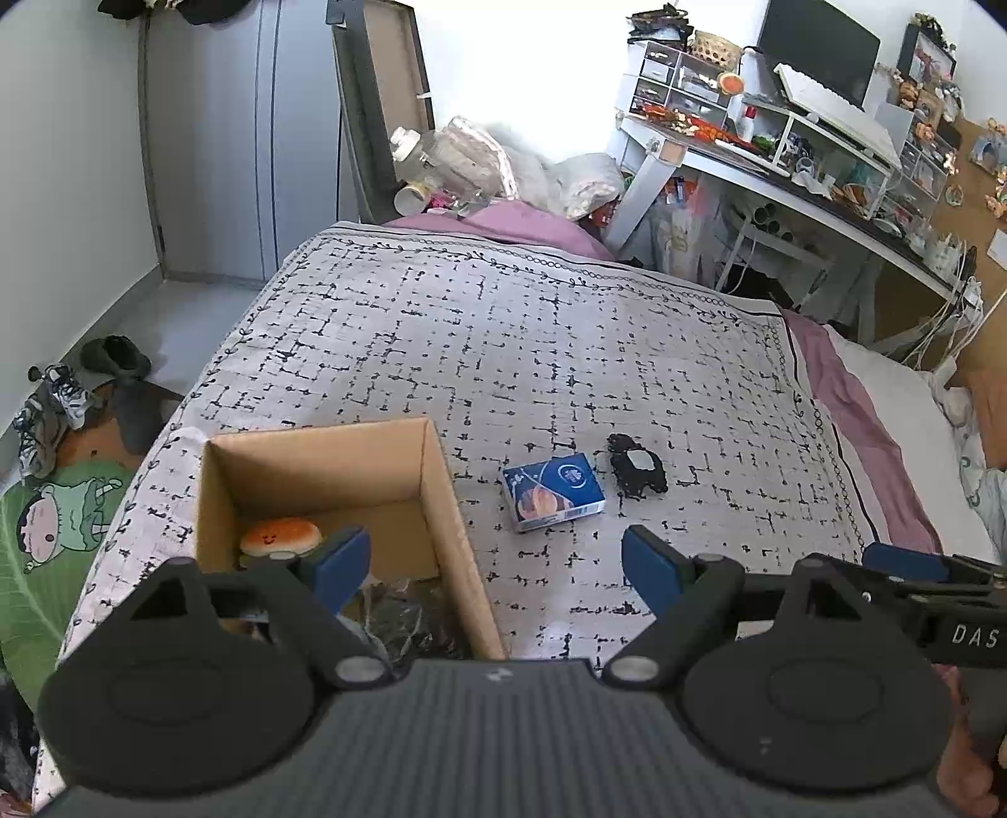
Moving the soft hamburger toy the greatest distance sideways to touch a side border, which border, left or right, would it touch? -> right
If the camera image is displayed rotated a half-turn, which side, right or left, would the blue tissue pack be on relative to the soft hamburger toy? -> left
